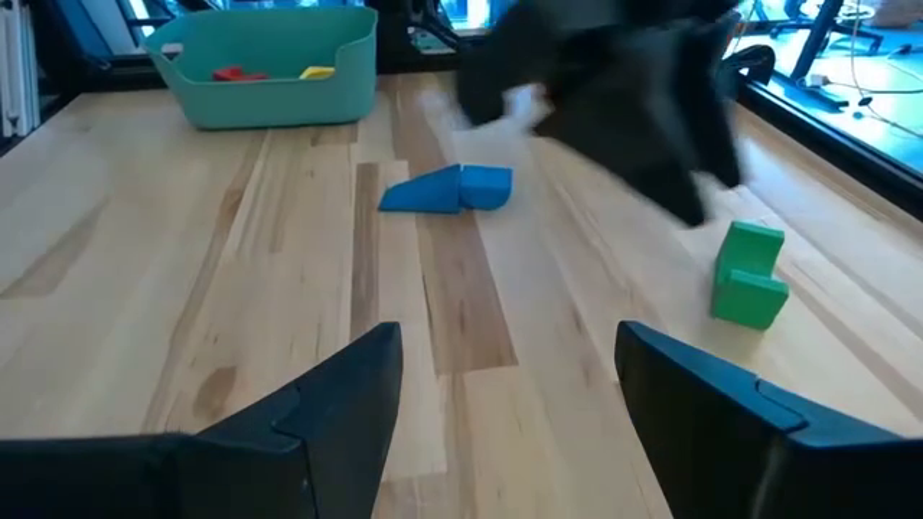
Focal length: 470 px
**Question:** If a strip of tape covers one side edge of the picture far enough to hide the green block at 747,294 but not the blue block at 485,179, which edge is it on: left or right?
**Answer:** right

**Question:** To put a marker next to the green block at 747,294 on the side farthest from the blue block at 485,179, should it go on the right or left of the green block at 747,294 in the photo?
**Answer:** right

**Question:** Rotating the picture 90 degrees counterclockwise, which would sit farther left, the blue block at 485,179 or the green block at 747,294?
**Answer:** the blue block

